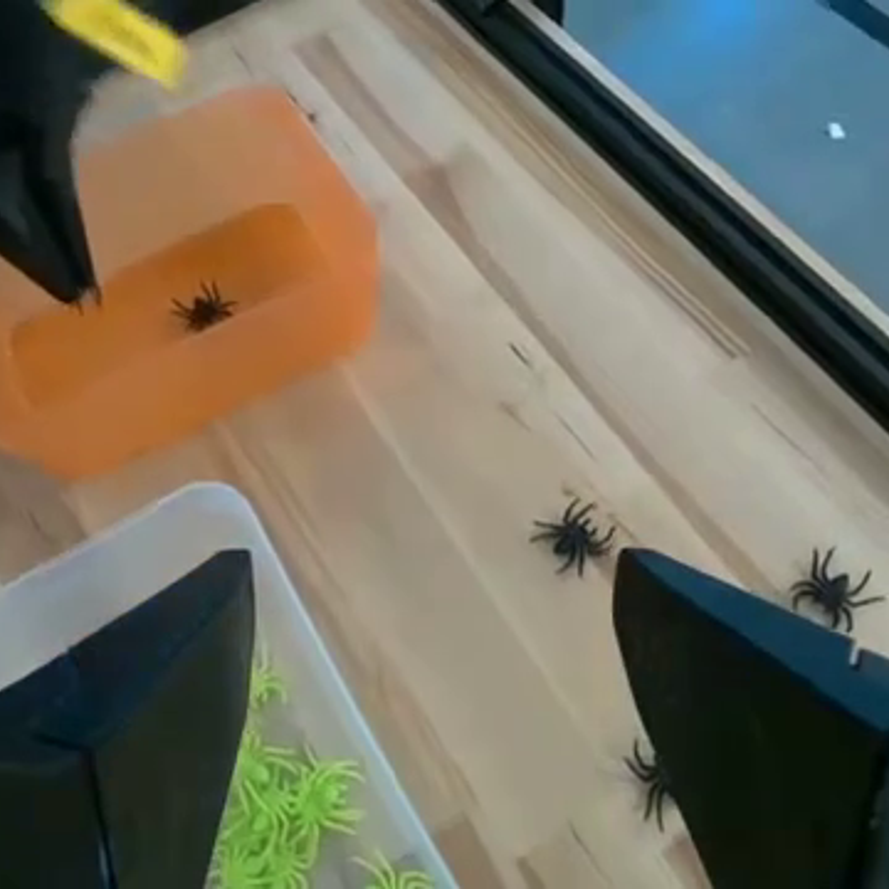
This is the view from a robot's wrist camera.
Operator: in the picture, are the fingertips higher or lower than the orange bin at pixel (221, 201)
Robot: lower
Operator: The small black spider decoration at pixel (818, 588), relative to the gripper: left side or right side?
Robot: right
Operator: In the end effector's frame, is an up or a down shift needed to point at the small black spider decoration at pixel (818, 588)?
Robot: down
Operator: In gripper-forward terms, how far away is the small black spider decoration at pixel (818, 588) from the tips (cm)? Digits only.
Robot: 17.9
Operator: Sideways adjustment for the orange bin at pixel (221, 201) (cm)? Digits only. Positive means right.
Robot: -9.0
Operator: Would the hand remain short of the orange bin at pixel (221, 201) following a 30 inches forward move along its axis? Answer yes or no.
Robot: no
